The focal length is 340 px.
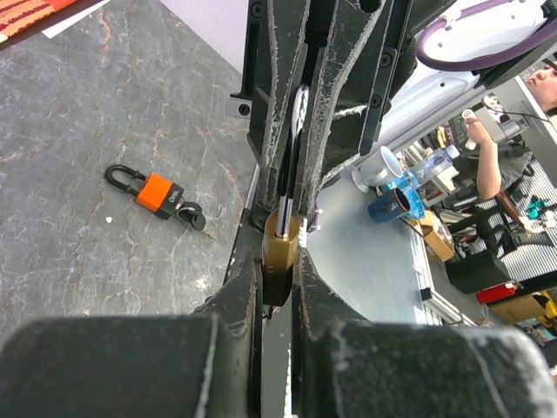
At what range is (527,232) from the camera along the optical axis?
117.68 inches

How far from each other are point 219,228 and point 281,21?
1.193 ft

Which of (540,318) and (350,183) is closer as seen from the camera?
(350,183)

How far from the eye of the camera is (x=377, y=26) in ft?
0.467

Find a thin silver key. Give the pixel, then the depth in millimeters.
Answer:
[299,108], 102 millimeters

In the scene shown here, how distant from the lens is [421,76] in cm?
42.9

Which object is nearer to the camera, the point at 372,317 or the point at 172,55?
the point at 172,55

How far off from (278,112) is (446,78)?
1.327ft

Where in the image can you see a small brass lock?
(280, 255)

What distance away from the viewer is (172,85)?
532 millimetres

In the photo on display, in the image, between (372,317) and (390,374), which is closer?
(390,374)

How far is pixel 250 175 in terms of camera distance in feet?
1.846

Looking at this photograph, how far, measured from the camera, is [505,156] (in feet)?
4.556

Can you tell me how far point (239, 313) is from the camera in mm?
77

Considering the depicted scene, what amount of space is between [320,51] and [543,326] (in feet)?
16.904

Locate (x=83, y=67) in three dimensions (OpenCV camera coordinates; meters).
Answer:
(-0.253, -0.181, 0.427)

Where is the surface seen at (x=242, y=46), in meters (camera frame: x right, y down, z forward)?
(-0.085, -0.336, 0.696)

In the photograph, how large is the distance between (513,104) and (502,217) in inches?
130.87

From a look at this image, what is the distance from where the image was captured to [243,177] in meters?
0.549
